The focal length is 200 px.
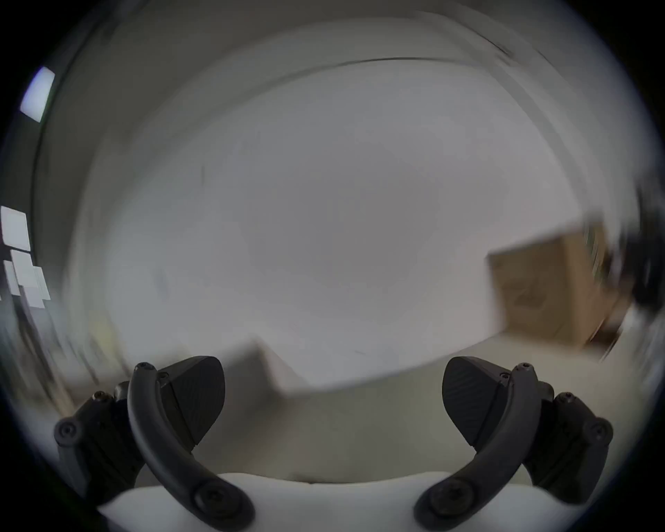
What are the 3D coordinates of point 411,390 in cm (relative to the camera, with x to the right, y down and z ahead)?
(35.2, 55.3, 72.5)

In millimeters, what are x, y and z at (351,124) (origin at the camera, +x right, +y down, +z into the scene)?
(134, -1034, 1183)

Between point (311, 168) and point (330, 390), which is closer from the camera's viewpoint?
point (330, 390)

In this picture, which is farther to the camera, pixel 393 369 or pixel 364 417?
pixel 393 369

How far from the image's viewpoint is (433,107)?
1.068m

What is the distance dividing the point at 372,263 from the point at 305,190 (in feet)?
2.050

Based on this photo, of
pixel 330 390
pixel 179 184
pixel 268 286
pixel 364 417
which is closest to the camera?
pixel 364 417

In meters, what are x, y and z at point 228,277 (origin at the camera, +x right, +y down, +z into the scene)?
(-0.737, 0.078, 1.262)

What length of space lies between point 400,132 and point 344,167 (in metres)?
0.492

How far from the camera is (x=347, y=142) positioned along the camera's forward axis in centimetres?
117.7

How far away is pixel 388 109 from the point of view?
113.8 centimetres

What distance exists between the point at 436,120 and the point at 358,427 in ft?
6.171

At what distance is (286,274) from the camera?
1182mm

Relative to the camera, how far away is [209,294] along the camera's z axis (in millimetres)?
1285

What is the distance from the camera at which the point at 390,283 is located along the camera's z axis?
1.065 m

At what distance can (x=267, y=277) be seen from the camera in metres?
1.205

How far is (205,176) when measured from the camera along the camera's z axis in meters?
1.394

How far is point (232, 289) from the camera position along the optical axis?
1249 mm

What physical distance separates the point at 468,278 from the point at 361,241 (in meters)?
0.677

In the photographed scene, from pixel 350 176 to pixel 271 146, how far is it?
697 millimetres

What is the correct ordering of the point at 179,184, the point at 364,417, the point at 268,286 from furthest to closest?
the point at 179,184 > the point at 268,286 > the point at 364,417

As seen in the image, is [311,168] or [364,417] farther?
[311,168]

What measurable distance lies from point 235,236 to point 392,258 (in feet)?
3.461
